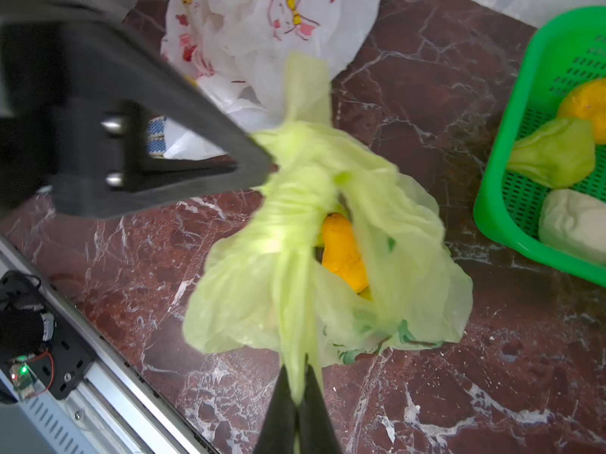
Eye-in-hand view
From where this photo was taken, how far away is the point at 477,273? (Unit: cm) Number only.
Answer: 33
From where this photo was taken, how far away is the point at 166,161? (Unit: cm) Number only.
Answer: 13
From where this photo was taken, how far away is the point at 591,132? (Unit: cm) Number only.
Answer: 28
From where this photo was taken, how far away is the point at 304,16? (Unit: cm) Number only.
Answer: 29
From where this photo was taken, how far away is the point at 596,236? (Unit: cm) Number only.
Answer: 27
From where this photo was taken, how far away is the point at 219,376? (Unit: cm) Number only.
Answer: 33
